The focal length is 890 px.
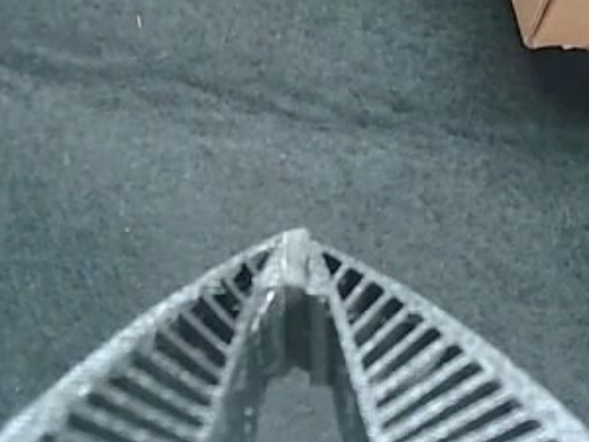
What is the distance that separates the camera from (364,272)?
4.80 inches

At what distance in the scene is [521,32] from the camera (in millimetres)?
220

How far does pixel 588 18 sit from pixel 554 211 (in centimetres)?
4.9

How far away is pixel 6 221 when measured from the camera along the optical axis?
198 millimetres

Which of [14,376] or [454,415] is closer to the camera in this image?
[454,415]

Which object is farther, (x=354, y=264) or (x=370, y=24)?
(x=370, y=24)

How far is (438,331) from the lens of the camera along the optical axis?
0.109m

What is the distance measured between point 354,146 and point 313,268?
8.5cm

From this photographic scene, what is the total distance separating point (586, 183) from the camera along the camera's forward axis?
8.07 inches

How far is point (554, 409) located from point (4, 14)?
169 millimetres

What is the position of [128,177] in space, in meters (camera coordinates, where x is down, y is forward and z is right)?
(-0.010, 0.202, -0.037)

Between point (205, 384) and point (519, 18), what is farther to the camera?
point (519, 18)

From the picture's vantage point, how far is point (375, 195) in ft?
0.664

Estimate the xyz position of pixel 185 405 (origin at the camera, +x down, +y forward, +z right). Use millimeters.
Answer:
(19, 98, -11)

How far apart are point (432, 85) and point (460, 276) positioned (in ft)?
0.159

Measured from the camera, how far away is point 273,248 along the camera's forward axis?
0.130 meters

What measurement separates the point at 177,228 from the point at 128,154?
0.021m

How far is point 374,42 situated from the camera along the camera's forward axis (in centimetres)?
21.7

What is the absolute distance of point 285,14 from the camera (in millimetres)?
219

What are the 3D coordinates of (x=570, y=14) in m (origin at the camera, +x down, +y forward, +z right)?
(-0.049, 0.206, 0.066)

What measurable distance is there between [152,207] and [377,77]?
0.061m
